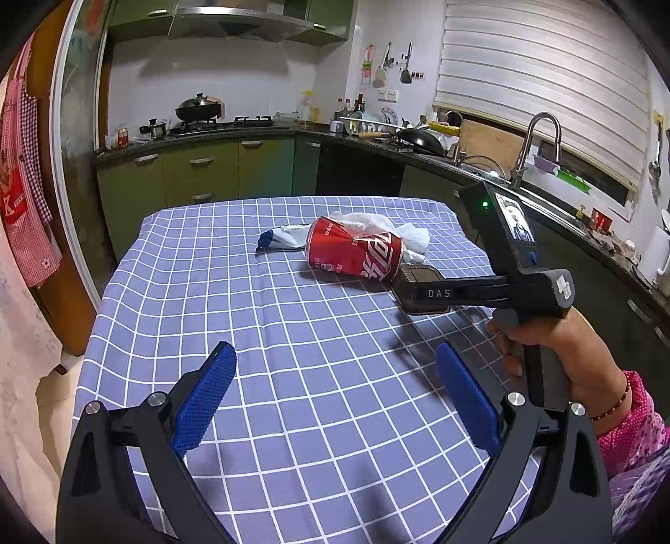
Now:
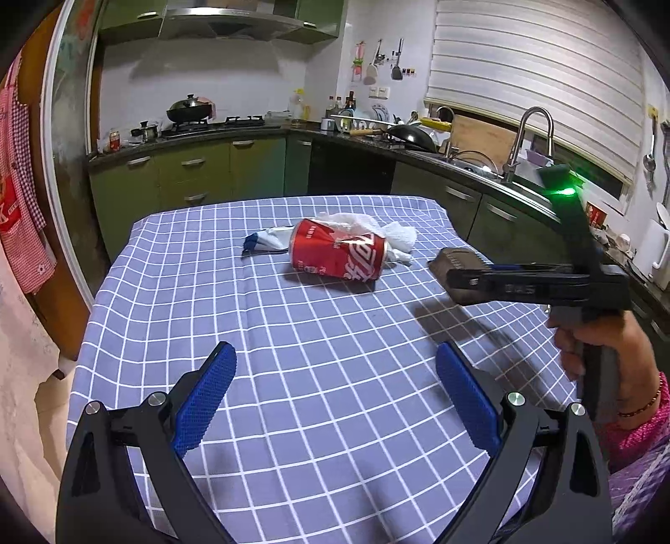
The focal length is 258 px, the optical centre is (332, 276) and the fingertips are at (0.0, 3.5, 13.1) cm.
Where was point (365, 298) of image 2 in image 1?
[381, 297]
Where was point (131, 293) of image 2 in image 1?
[142, 287]
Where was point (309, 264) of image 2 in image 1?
[326, 261]
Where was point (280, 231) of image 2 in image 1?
[295, 229]
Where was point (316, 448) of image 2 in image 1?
[335, 446]
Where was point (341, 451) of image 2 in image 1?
[361, 449]
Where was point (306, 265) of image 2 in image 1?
[323, 263]
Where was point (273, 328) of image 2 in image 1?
[290, 325]
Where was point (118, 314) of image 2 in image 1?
[128, 308]
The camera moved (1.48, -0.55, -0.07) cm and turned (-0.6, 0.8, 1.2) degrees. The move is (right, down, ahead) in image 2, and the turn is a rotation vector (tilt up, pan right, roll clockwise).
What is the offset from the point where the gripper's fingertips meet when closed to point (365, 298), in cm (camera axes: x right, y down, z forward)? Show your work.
In image 1: (381, 297)
Lens distortion: small
Without the rotation = (381, 297) rotated by (0.6, -0.8, -1.2) degrees = (378, 293)
Parallax in x = 378 - 365 = 13 px
Pixels from centre = 378 - 332 = 46 px
Depth = (focal length * move right - pixels from centre * move ahead) / parallax = (258 * 1.48 - 46 * (-0.07)) / 13 = (381.84 - (-3.22)) / 13 = 385.06 / 13 = 29.6 cm
Right of the camera = (x - centre x) * depth / focal length = (365 - 332) * 29.6 / 258 = 3.8 cm
Down from the camera = (y - centre y) * depth / focal length = (298 - 276) * 29.6 / 258 = 2.5 cm
From the fingertips = (right, down, depth) - fingertips = (3.8, 2.5, 29.6) - (0.0, 3.5, 13.1) = (3.8, -1.0, 16.5) cm
Would the fingertips close on that exact spot? no
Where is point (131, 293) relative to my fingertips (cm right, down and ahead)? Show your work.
In image 1: (142, 287)
Lens distortion: too large to triangulate
Estimated depth: about 24.1 cm
Right of the camera: about -24.1 cm
Down from the camera: about 2.0 cm
From the fingertips = (right, down, depth) - fingertips = (-24.1, 2.0, 24.1) - (0.0, 3.5, 13.1) = (-24.1, -1.5, 11.0) cm
Would the fingertips close on that exact spot? no
